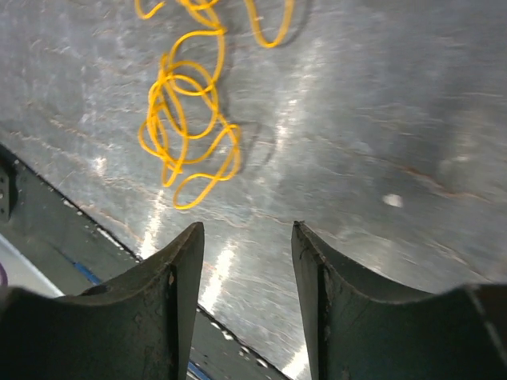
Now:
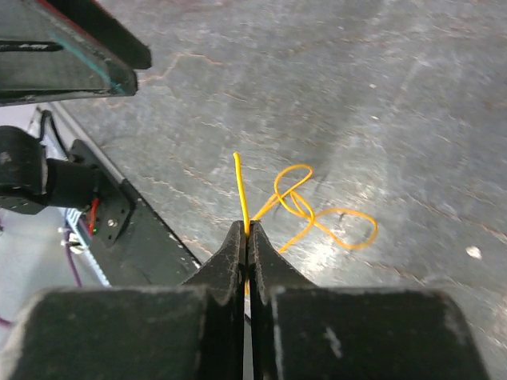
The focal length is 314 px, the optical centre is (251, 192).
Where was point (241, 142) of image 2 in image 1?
[101, 75]
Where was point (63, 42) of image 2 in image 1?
out of view
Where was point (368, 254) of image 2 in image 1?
[275, 209]
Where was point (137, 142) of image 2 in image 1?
out of view
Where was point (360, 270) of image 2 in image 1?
[270, 228]
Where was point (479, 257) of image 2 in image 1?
[399, 205]
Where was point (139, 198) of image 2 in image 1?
[16, 160]
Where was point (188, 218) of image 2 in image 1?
[76, 181]
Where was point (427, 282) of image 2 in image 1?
[343, 237]
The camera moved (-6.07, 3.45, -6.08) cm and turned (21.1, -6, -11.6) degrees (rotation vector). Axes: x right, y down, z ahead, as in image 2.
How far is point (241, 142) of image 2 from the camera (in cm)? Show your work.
Same point in image 1: (101, 75)
Lens distortion: small
Without the rotation = (101, 75) rotated by (-21.1, 6, 11.6) degrees = (161, 176)
Parallax in x = 161 − 241 = -80 px
Pixels from centre = 161 − 251 = -90 px
Depth = (focal length × move right − pixels from centre × move ahead) / parallax = (314 × (-6.07) − (-90) × (-6.08)) / (-80) = (-1905.98 − 547.2) / (-80) = -2453.18 / (-80) = 30.7 cm
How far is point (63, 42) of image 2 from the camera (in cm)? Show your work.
Same point in image 1: out of view, so can't triangulate
Estimated depth ≈ 14.0 cm
